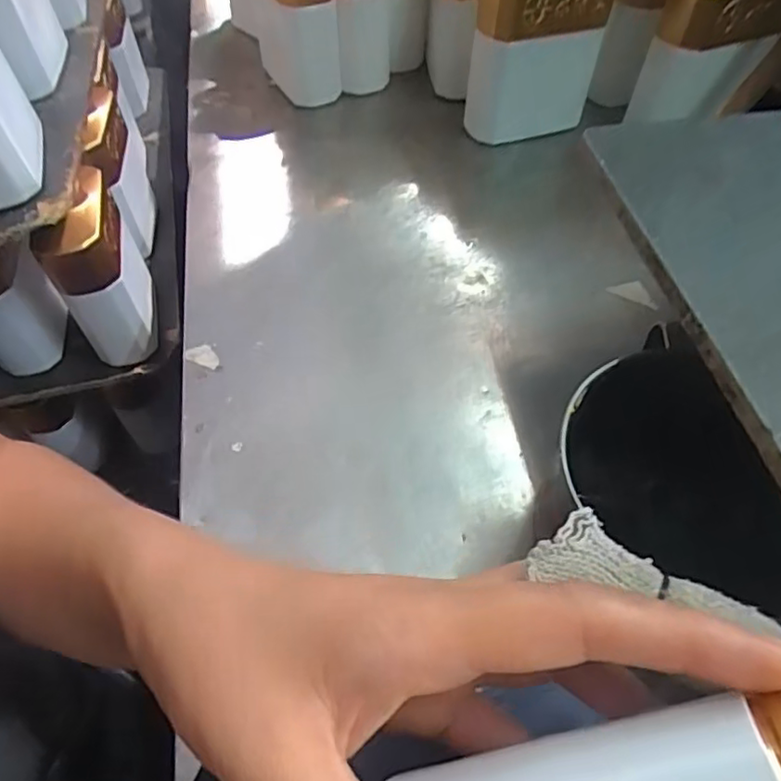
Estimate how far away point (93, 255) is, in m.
0.50
